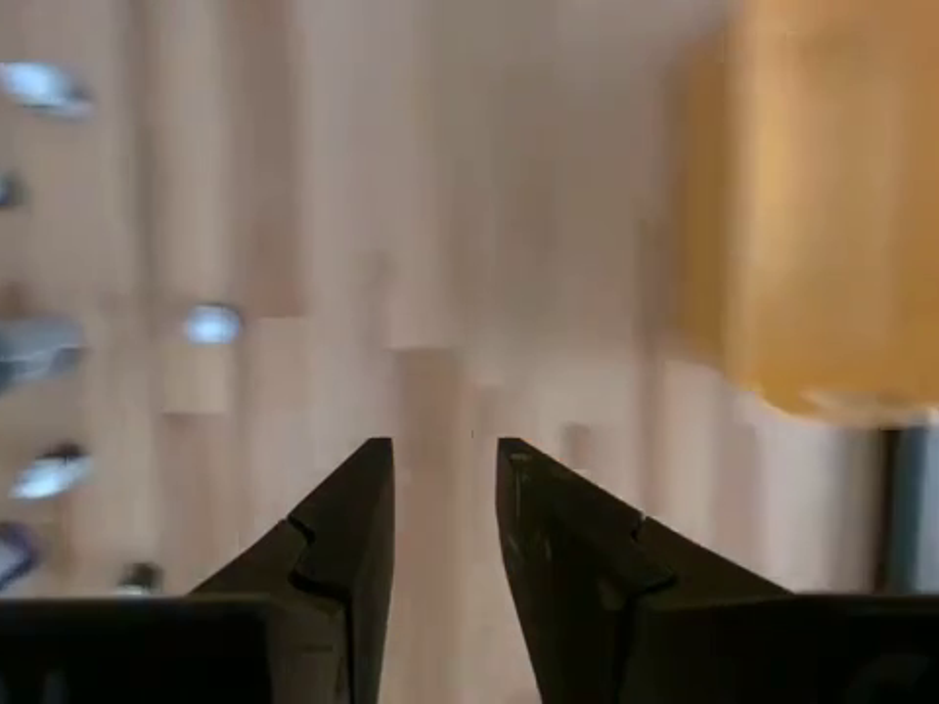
With respect to the tiny white-capped bottle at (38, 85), the fingertips show up on the right side of the frame.
From the camera's view, relative to the yellow bin at (842, 96), the tiny white-capped bottle is on the left.
